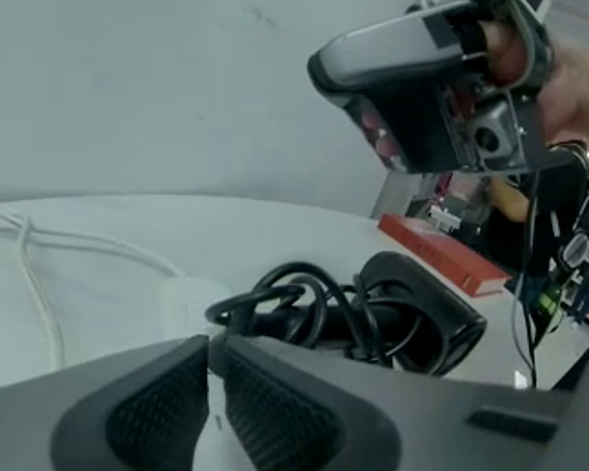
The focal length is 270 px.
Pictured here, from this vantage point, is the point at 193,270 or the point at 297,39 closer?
the point at 193,270

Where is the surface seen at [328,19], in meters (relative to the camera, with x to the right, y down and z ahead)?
(0.098, -0.448, 0.496)

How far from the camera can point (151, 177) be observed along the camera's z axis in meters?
0.361

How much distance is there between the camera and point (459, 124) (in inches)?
6.60

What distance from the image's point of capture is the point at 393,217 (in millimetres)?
626

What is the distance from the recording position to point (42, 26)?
0.155 m

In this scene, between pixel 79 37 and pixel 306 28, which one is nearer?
pixel 79 37

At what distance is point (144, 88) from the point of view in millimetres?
287

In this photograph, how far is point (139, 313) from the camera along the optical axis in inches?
7.15

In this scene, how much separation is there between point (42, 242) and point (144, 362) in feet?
0.688

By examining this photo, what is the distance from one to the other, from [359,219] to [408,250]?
135 millimetres

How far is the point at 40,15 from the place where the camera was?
0.485 feet

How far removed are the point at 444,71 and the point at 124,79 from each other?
33.2 centimetres

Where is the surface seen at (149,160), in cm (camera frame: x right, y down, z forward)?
(-20.4, -10.7, 34.6)

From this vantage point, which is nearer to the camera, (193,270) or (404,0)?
(193,270)

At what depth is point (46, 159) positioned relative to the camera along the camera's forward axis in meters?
0.227

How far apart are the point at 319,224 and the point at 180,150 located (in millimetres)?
279

